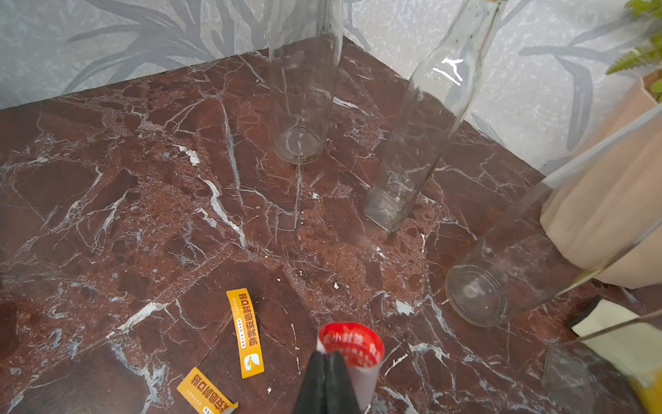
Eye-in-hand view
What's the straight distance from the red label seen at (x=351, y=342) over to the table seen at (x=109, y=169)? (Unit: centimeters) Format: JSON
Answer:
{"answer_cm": 40.5}
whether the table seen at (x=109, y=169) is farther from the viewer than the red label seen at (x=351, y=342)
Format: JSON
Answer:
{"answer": true}
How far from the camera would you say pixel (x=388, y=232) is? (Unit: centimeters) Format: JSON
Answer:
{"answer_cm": 36.9}
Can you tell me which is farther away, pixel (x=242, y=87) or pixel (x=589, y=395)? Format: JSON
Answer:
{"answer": "pixel (x=242, y=87)"}
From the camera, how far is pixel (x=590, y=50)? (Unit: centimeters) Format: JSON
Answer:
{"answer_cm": 40.8}
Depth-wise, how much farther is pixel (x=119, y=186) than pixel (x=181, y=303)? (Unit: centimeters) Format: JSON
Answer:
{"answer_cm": 6.8}
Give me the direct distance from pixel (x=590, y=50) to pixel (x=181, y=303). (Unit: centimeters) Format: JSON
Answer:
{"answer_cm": 61.9}
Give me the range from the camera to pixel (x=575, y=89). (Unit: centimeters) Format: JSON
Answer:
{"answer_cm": 43.7}
